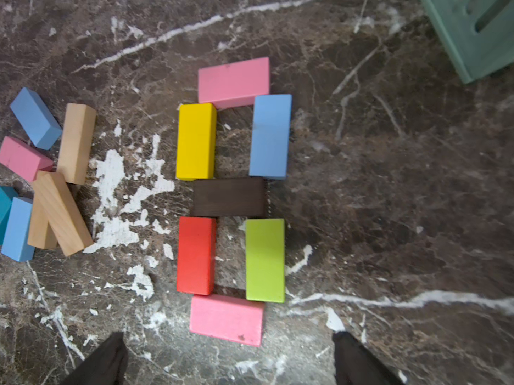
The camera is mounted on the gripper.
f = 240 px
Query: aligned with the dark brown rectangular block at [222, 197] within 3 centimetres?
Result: Yes
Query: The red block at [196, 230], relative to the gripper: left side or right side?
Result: Left
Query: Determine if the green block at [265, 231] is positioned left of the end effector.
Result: No
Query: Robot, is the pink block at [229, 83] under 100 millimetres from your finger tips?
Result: No
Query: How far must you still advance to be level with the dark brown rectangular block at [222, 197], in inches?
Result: Around 4.6 inches
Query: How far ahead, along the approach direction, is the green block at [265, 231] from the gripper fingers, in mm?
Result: Around 97 millimetres
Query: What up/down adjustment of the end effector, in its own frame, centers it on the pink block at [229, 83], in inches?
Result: Up by 3.4 inches
